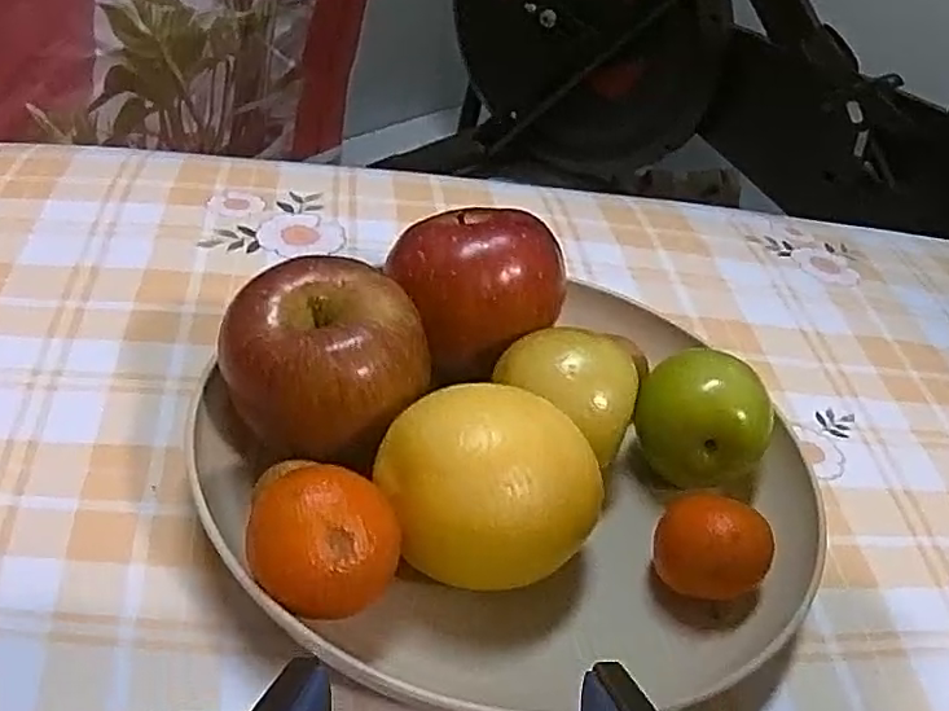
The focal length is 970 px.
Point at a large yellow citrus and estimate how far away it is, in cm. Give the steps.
Pixel: (487, 479)
Opposite edges: (455, 387), (528, 584)
Span in pixels = √((528 - 455)² + (584 - 387)²) = 210 px
Actual span ≈ 5.5 cm
Distance from the camera = focal length × actual span / span in pixels = 970 × 5.5 / 210 = 25.4 cm
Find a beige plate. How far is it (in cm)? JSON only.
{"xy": [473, 654], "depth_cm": 25.9}
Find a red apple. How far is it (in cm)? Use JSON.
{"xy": [480, 275], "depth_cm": 30.2}
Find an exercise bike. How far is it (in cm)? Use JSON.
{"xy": [602, 47], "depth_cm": 130.4}
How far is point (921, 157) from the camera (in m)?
1.079
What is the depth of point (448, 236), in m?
0.309
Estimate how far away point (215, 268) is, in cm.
38.4
